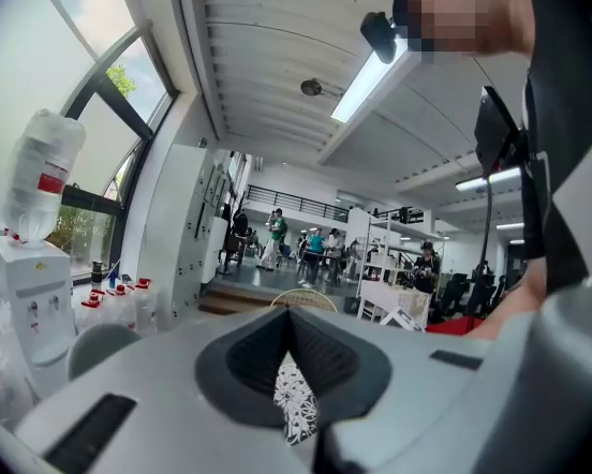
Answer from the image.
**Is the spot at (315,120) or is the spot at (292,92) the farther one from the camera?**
The spot at (315,120) is more distant.

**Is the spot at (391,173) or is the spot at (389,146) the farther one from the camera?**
The spot at (391,173) is more distant.

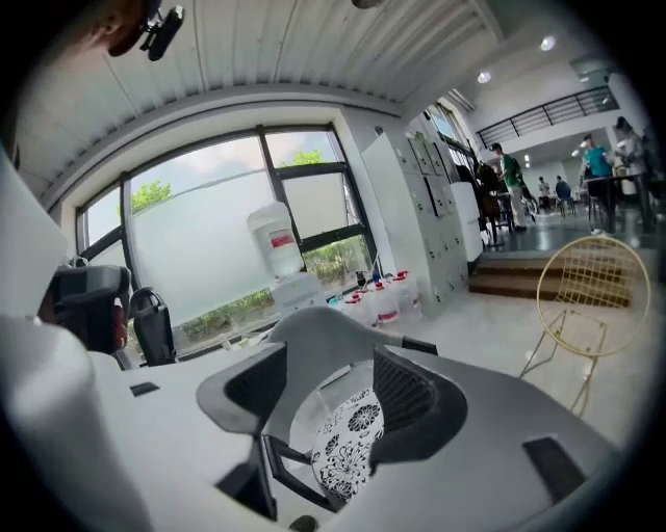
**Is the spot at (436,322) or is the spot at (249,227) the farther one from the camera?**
The spot at (436,322) is more distant.

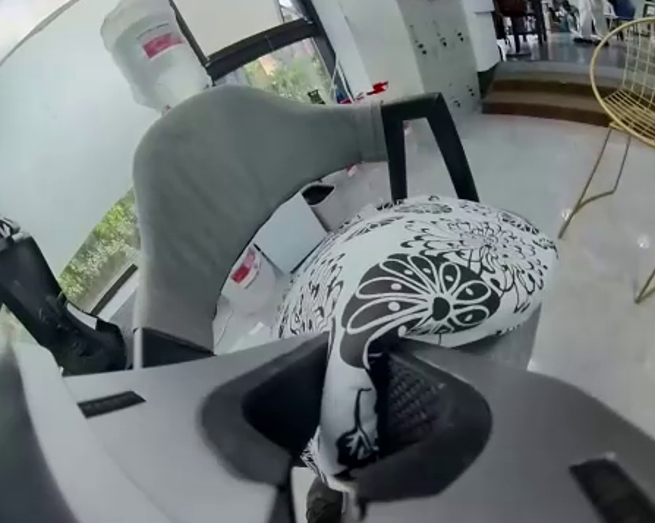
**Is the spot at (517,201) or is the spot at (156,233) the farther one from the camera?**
The spot at (517,201) is more distant.

